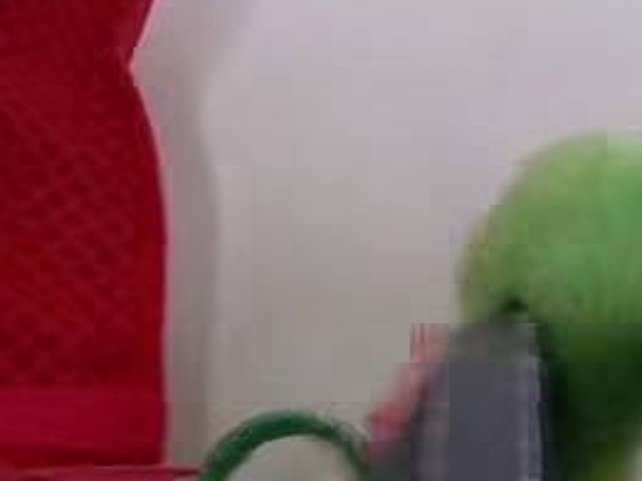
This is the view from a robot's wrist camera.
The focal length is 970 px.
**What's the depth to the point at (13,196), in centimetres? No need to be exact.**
I'd estimate 16 centimetres.

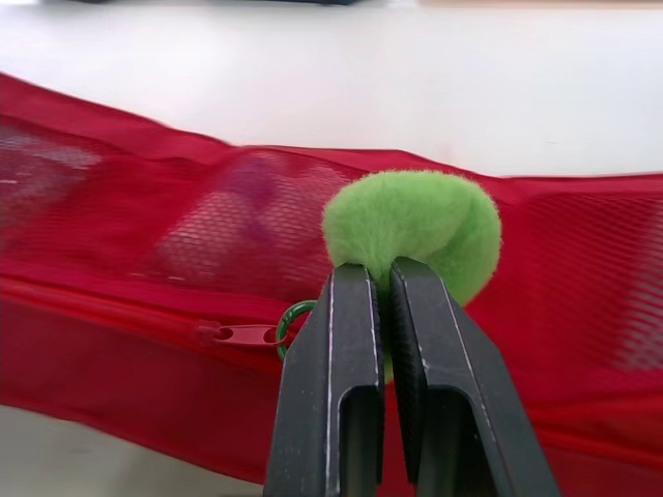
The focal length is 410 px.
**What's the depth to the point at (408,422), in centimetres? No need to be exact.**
I'd estimate 6 centimetres.

